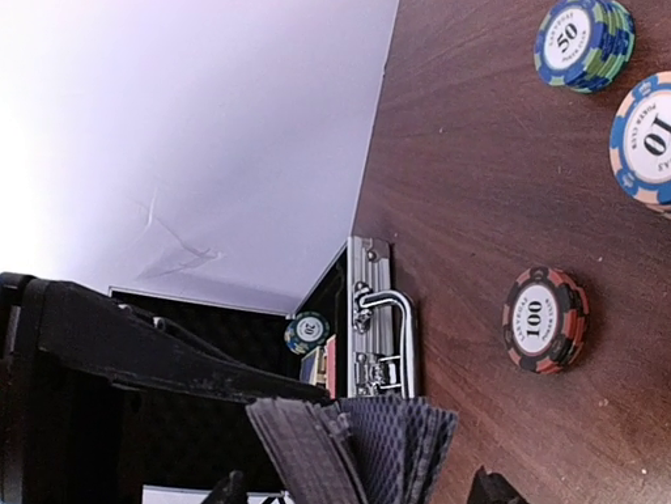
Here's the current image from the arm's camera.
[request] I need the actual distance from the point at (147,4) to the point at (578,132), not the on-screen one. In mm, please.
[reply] 439 mm.
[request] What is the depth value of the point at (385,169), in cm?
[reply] 36.6 cm.
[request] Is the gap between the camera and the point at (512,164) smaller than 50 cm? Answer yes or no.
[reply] Yes.
